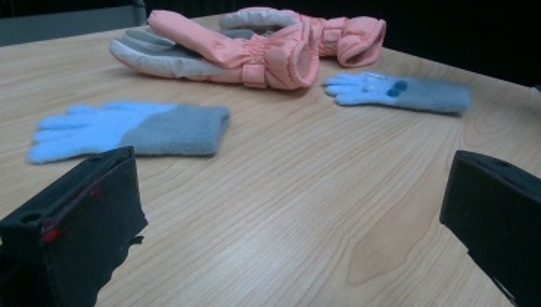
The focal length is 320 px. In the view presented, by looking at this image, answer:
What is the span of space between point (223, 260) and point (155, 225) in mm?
43

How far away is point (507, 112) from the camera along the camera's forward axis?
313mm

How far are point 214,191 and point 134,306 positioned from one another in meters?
0.08

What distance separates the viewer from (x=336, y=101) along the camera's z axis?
30.3cm

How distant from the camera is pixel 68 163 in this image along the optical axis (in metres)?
0.21

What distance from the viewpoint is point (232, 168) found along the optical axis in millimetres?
212

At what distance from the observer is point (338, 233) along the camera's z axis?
6.82 inches

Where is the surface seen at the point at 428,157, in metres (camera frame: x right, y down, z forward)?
(0.117, 0.003, 0.240)

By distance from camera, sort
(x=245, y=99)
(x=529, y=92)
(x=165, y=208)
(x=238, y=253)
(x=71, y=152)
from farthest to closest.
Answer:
(x=529, y=92) → (x=245, y=99) → (x=71, y=152) → (x=165, y=208) → (x=238, y=253)

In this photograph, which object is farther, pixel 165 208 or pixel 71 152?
pixel 71 152

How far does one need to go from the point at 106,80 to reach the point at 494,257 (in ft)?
1.12

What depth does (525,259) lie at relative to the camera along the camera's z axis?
0.07 meters

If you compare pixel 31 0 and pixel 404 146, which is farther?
pixel 31 0

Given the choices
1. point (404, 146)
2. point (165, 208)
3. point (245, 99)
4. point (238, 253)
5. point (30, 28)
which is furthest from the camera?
point (30, 28)

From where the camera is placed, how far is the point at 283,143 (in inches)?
9.54

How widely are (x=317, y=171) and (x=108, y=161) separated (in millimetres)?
157

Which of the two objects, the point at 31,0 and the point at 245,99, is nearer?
the point at 245,99

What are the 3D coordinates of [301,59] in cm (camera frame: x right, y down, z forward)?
(3.0, -9.1, 31.0)

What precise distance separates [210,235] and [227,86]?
0.19 meters

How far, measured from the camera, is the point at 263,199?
190mm

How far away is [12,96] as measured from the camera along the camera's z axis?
10.85 inches

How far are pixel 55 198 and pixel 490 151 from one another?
286mm

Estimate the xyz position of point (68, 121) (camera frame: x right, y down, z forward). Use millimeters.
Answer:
(-150, -23, 231)
